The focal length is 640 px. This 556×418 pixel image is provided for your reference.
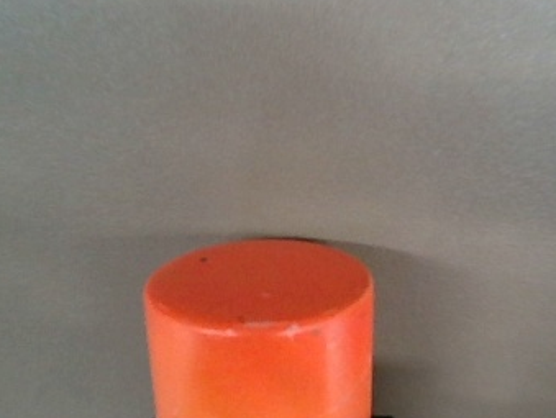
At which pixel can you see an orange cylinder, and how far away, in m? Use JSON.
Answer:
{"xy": [259, 386], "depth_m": 0.115}

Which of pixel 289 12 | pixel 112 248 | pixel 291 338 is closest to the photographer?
pixel 291 338

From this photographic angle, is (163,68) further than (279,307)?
Yes

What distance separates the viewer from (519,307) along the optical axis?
150 mm

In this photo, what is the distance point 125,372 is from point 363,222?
0.07 m

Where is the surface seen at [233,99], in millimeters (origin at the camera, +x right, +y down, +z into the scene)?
(-10, -24, 141)

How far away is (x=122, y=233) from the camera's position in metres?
0.15

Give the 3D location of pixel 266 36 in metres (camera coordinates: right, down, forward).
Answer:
(-0.002, -0.037, 0.136)

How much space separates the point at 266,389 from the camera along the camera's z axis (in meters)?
0.12

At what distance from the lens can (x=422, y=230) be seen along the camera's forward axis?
0.15m

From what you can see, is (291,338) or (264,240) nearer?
(291,338)

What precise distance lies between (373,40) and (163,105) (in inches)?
1.91

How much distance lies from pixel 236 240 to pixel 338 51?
0.05 m

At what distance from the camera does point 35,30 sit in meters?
0.14

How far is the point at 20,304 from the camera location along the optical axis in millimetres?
163

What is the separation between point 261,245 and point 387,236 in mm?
30

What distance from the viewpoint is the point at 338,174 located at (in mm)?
144

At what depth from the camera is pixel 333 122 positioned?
141 millimetres
